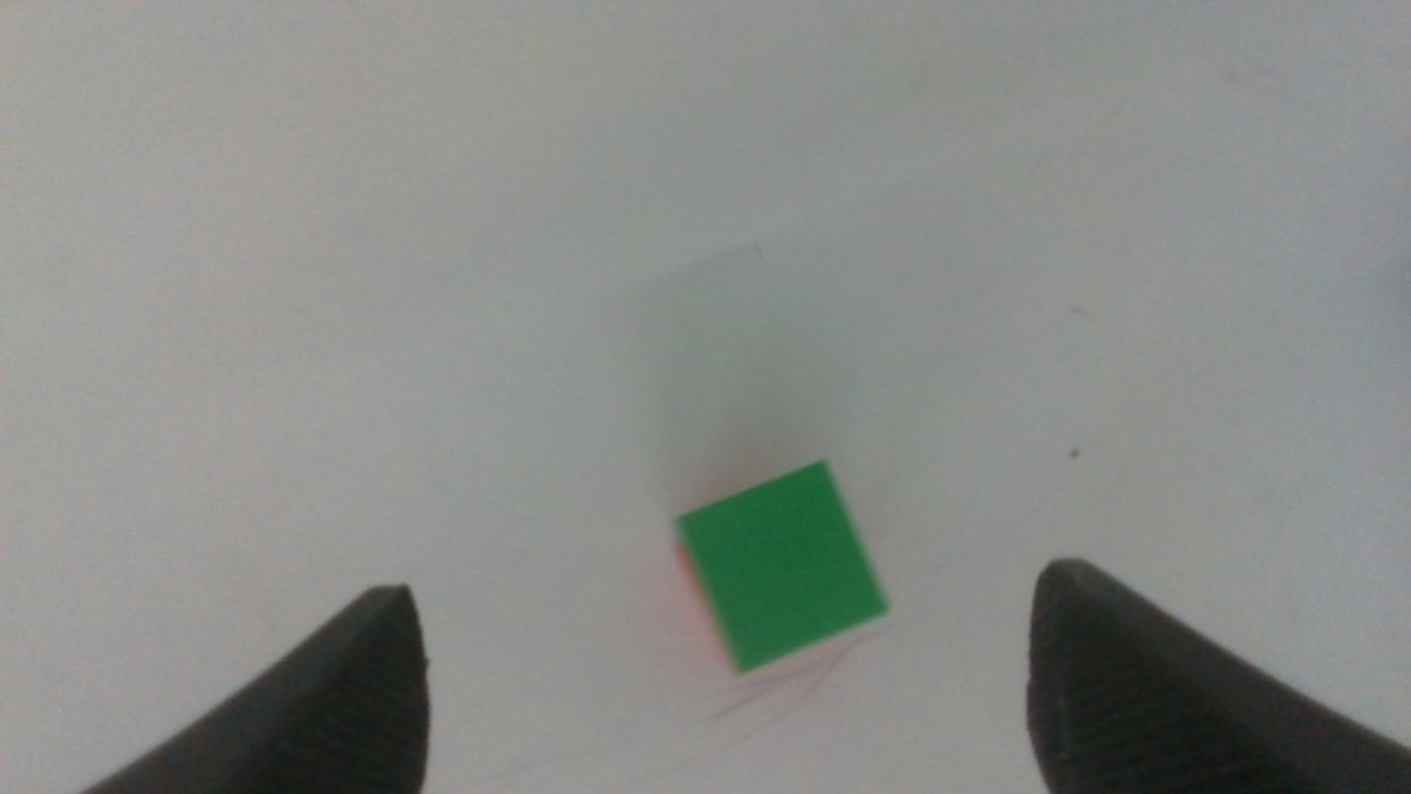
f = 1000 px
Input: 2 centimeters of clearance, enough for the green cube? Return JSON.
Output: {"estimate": false}
